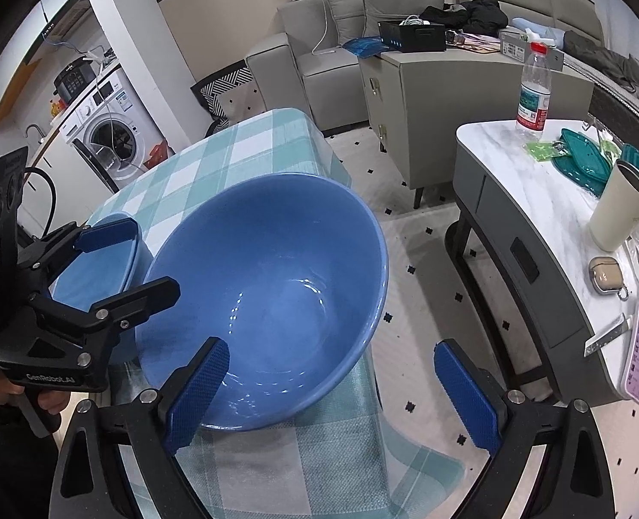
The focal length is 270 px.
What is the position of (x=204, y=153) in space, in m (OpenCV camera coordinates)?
(-0.218, -0.202, 0.437)

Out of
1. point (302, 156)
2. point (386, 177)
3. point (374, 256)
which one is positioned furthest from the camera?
point (386, 177)

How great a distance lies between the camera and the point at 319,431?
150 mm

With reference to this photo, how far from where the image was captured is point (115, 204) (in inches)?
18.83

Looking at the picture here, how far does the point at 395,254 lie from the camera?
698 mm

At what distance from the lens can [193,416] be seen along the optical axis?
69 millimetres

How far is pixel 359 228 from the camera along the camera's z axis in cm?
14.1

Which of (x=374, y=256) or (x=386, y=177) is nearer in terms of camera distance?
(x=374, y=256)

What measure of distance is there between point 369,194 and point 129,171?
1386 millimetres

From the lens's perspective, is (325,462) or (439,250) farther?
(439,250)

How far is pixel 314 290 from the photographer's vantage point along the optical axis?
0.184 metres

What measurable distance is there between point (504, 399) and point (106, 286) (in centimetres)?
35.0

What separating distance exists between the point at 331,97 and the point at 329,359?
1081 millimetres

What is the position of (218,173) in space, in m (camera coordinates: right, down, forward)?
(-0.157, -0.133, 0.372)

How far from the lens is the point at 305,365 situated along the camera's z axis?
0.517 ft

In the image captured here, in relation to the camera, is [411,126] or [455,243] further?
[455,243]

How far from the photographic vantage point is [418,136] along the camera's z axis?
20.81 inches

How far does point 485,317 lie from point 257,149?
0.587 metres

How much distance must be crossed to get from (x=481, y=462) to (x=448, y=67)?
33.16 inches

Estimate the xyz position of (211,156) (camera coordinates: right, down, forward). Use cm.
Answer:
(-19.3, -18.4, 41.7)

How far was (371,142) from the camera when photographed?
102.3 cm

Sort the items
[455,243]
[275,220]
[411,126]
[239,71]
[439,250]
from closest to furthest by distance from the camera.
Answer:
1. [275,220]
2. [411,126]
3. [455,243]
4. [439,250]
5. [239,71]

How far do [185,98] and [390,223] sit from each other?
1.395m
